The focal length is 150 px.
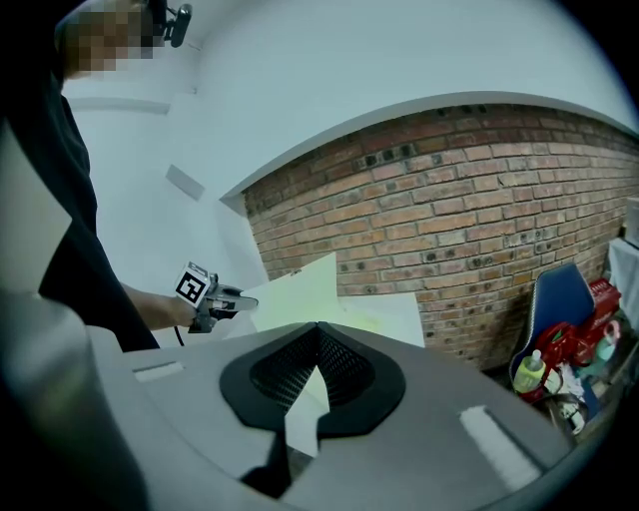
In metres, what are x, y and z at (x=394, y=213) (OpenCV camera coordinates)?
(0.285, -0.143, 0.527)

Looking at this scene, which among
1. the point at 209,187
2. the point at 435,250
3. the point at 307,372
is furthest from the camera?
the point at 209,187

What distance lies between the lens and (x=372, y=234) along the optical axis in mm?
584

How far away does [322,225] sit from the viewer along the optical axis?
0.665 m

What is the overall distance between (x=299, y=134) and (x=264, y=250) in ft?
2.089

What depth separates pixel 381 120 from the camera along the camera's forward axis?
39.1 centimetres

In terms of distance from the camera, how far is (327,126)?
0.395m

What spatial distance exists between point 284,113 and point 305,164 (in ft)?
0.752

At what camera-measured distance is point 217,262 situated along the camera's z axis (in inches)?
27.34

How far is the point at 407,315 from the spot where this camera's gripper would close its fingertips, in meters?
0.503

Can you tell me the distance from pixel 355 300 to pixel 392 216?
1.304 ft

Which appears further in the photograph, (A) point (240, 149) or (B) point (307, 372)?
(A) point (240, 149)

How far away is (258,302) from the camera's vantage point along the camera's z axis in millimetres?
358

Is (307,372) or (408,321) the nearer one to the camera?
(307,372)

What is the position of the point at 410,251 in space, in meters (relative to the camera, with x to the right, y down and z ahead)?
(0.358, 0.001, 0.538)

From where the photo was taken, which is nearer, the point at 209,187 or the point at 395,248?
the point at 395,248

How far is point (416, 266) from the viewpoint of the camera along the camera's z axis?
0.543m

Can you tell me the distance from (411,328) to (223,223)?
37.98 inches

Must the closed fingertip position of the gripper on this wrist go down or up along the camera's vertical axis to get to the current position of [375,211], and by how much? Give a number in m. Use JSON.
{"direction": "up", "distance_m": 0.208}

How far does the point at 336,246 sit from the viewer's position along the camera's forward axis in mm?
665

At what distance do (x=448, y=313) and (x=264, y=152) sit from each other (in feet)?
3.422

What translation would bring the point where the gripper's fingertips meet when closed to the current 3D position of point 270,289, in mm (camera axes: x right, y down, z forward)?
(-118, 46, 256)

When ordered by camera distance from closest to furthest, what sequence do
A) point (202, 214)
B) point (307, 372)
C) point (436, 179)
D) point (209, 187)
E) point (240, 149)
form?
point (307, 372)
point (436, 179)
point (240, 149)
point (209, 187)
point (202, 214)

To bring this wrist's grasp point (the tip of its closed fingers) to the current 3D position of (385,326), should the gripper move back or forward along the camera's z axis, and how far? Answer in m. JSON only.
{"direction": "forward", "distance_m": 0.341}

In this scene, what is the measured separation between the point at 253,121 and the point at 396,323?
95.4 cm

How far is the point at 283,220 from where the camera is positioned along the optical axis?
0.748 metres

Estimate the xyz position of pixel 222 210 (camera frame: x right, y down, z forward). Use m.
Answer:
(-0.536, -0.224, 0.731)
